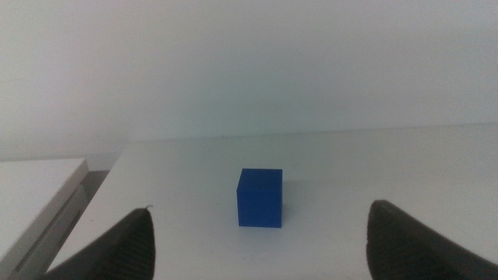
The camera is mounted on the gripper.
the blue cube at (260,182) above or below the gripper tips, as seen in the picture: above
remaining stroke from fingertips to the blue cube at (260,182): 0.262 m
